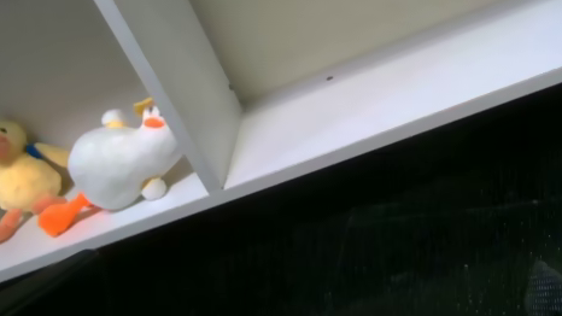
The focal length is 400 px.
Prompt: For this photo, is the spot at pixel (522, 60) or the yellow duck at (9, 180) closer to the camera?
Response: The spot at pixel (522, 60)

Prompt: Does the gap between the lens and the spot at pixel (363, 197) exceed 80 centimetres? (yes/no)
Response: No

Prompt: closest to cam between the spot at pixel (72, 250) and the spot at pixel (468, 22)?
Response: The spot at pixel (72, 250)

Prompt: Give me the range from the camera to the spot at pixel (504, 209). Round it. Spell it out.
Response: Thirty centimetres

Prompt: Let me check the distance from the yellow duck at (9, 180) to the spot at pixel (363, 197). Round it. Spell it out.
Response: Thirty-eight centimetres

